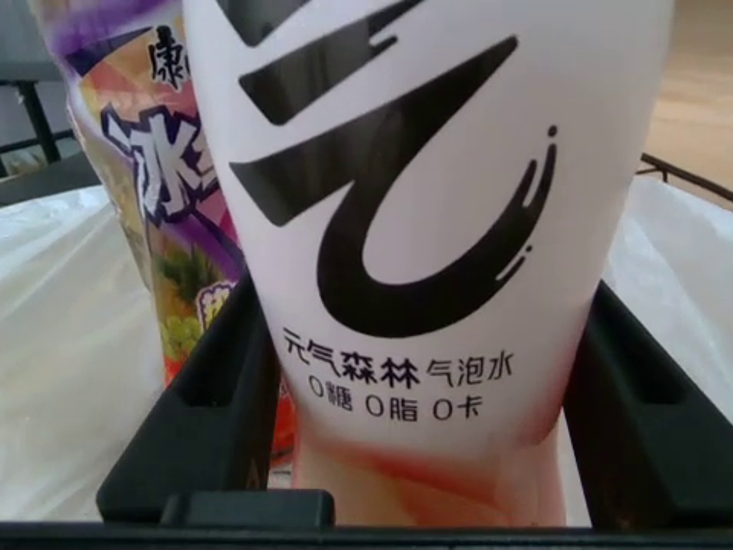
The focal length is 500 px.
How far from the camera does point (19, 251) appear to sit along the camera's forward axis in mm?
178

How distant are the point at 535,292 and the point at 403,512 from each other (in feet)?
0.166

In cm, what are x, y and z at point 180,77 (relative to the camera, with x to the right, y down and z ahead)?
(-4.4, -4.8, 12.0)

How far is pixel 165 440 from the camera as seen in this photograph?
0.243 feet

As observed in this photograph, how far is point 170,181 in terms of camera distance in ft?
0.432

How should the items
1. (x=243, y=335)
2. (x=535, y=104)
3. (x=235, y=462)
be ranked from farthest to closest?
1. (x=243, y=335)
2. (x=235, y=462)
3. (x=535, y=104)

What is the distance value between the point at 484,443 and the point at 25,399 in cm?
17.4

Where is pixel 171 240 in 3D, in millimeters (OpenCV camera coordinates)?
(-55, -10, 142)

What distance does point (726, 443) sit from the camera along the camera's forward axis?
0.234 feet

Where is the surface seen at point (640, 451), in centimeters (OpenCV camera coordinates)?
(4.0, 2.6, 7.2)

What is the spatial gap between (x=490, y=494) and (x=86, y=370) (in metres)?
0.168

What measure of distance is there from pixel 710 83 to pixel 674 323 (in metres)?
0.276

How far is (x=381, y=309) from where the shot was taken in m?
0.066

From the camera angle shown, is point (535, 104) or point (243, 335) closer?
point (535, 104)

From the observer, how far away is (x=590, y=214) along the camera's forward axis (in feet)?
0.208

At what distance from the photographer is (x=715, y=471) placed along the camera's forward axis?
67 mm

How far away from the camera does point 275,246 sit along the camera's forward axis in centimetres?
6.7

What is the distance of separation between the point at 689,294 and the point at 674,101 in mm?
265

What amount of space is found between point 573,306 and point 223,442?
5.6 centimetres

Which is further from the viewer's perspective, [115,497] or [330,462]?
[330,462]

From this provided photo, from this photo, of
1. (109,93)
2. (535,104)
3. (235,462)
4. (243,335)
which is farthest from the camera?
(109,93)

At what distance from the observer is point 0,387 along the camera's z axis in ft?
0.578
